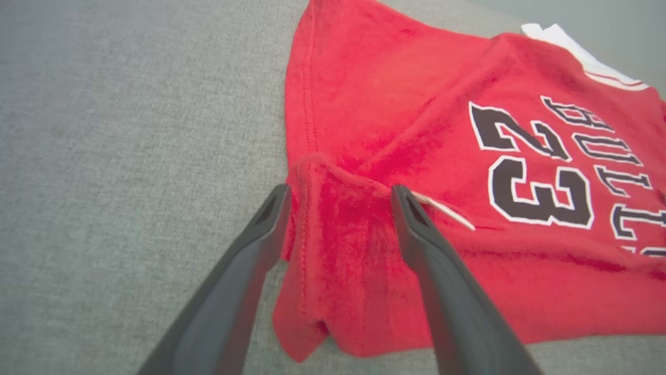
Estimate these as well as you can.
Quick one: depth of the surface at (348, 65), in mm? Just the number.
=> 191
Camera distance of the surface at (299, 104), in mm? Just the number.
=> 162
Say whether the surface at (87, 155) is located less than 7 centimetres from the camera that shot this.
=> Nope
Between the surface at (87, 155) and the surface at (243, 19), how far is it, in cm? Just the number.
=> 14.9
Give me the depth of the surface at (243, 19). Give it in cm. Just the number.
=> 20.3
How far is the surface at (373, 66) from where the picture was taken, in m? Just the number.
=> 0.197
